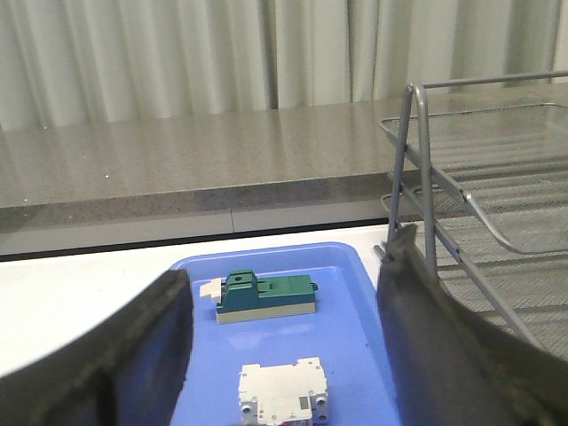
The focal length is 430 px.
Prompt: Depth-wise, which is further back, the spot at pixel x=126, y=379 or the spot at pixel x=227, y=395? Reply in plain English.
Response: Depth comparison of the spot at pixel x=126, y=379 and the spot at pixel x=227, y=395: the farther is the spot at pixel x=227, y=395.

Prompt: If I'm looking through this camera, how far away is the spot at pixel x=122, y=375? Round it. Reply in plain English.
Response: The scene depth at the spot at pixel x=122, y=375 is 8 cm.

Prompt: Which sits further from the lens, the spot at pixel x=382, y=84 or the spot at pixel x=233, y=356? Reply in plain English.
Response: Between the spot at pixel x=233, y=356 and the spot at pixel x=382, y=84, the one lying at greater depth is the spot at pixel x=382, y=84.

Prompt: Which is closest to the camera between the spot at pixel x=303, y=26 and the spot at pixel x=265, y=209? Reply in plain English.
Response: Between the spot at pixel x=303, y=26 and the spot at pixel x=265, y=209, the one that comes first in depth is the spot at pixel x=265, y=209.

